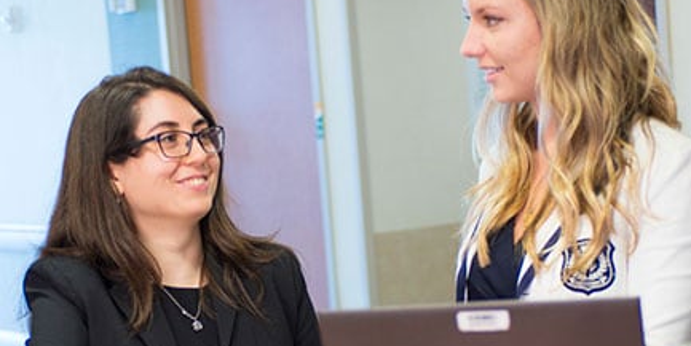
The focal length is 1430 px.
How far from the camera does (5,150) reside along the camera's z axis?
8.48 m

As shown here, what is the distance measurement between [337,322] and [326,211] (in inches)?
210

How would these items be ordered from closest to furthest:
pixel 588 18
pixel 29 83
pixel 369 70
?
pixel 588 18, pixel 369 70, pixel 29 83

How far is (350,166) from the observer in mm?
6749

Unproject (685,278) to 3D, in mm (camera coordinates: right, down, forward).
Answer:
(521, 161, 2183)

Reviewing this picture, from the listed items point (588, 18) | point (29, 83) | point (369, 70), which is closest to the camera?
point (588, 18)

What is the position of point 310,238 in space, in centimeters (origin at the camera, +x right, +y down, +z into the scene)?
(-18, 33, 717)

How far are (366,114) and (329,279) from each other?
0.86 meters

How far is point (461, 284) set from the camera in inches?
97.0

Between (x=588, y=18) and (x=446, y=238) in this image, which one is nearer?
(x=588, y=18)

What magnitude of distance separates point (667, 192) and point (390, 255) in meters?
4.61

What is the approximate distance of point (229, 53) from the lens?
7452 millimetres

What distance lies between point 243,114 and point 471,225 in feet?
16.3

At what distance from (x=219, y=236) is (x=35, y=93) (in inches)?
233

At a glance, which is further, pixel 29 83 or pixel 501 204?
pixel 29 83

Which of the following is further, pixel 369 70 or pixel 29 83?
pixel 29 83

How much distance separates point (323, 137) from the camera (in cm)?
688

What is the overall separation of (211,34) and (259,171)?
0.78 meters

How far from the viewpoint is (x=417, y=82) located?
685 cm

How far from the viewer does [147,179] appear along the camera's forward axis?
2.48 m

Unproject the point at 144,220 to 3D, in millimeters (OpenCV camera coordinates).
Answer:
(-357, 85, 2532)

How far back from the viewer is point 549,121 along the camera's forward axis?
241 cm

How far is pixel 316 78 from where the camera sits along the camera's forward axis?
6879 mm
